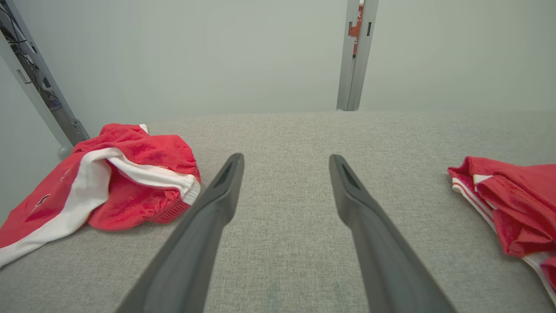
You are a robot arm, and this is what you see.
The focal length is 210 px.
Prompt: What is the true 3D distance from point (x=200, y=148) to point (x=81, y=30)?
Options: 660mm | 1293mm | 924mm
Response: 660mm

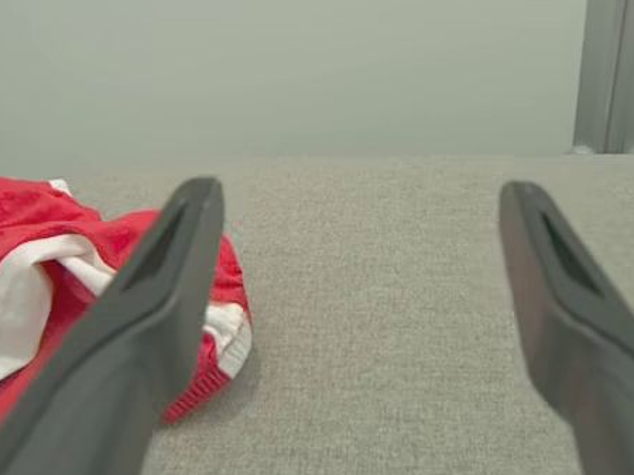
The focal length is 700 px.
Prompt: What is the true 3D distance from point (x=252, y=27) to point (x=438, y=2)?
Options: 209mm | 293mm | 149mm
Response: 209mm

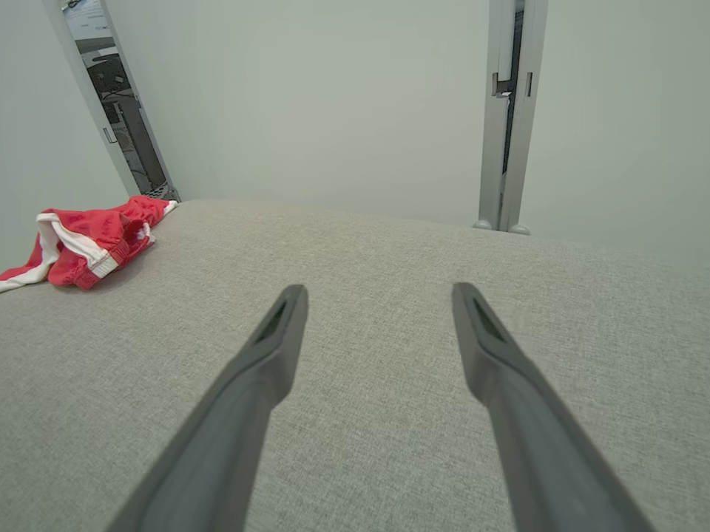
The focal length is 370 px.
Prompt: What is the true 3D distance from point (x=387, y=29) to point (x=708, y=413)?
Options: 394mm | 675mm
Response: 675mm

